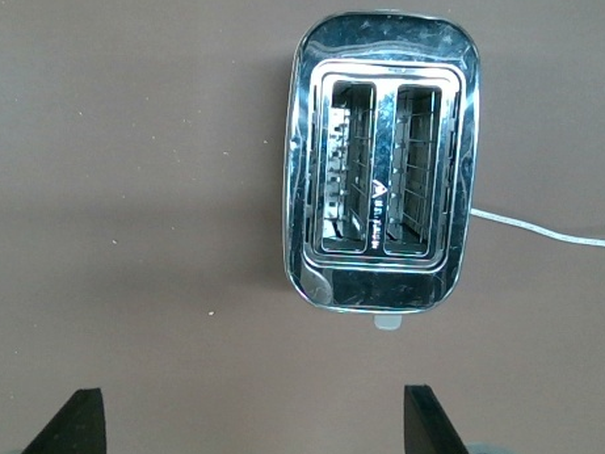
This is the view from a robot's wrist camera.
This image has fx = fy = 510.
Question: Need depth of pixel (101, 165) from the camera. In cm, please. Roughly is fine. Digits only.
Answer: 59

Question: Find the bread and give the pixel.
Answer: not in the image

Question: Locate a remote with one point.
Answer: not found

